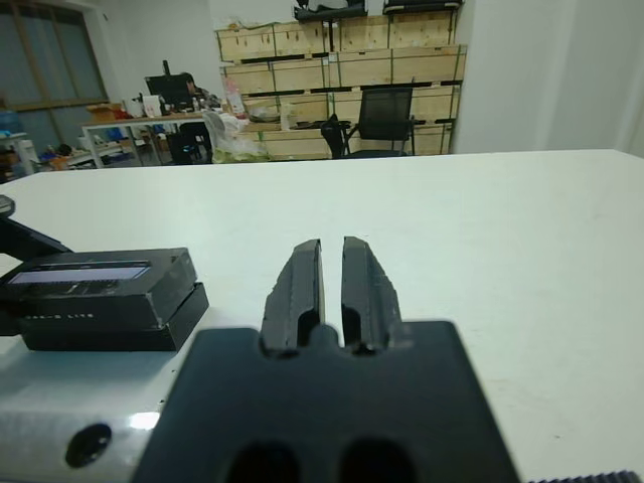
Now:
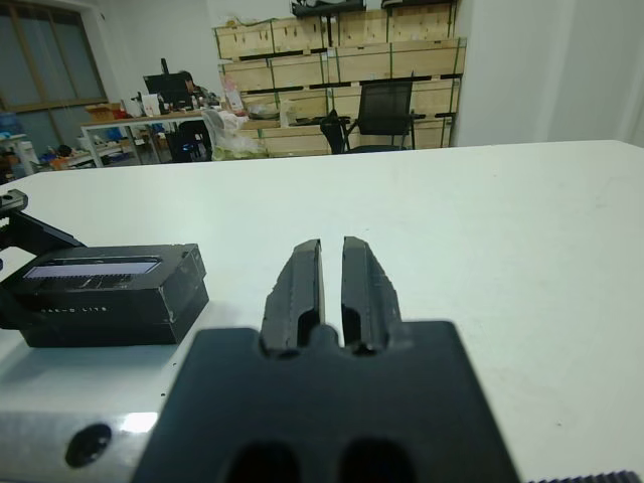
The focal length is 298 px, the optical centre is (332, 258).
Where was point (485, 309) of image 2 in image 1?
[483, 318]
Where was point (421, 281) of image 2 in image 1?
[419, 288]
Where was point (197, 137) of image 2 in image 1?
[198, 139]
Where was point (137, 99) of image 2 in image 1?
[138, 99]
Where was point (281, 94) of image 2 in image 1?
[282, 97]
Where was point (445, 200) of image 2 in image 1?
[444, 207]
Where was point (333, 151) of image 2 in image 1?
[333, 155]
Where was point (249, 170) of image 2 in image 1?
[248, 173]
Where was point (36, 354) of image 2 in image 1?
[32, 359]
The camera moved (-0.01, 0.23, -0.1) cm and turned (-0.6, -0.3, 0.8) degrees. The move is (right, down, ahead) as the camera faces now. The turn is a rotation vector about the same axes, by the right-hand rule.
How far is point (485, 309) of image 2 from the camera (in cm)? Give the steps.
Match in image 1: (483, 318)
Lens distortion: small
Without the rotation = (483, 318) rotated by (0.6, 0.3, -0.8) degrees = (485, 313)
Shift in y = 313 - 309 = 4 px, too small to triangulate
Depth by eye ~ 19.8 cm
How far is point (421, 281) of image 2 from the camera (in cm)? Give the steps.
Match in image 1: (419, 288)
Lens distortion: small
Without the rotation = (419, 288) rotated by (0.6, 0.3, -0.8) degrees = (421, 284)
Shift in y = 284 - 281 = 3 px, too small to triangulate
Depth by eye ~ 23.1 cm
